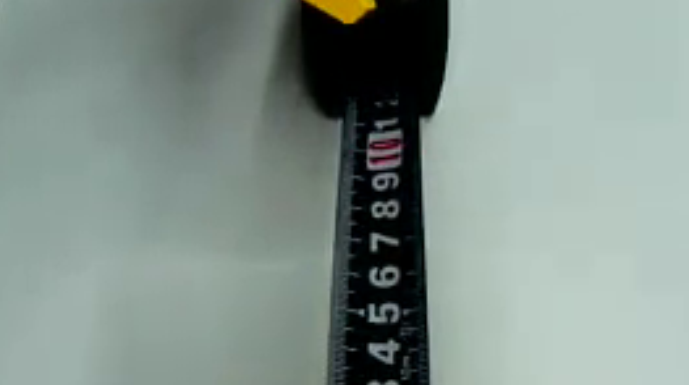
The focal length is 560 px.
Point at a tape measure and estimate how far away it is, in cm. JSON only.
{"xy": [381, 326], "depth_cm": 12.6}
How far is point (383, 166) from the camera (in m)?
0.143
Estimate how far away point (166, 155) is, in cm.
18.6
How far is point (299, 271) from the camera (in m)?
0.159
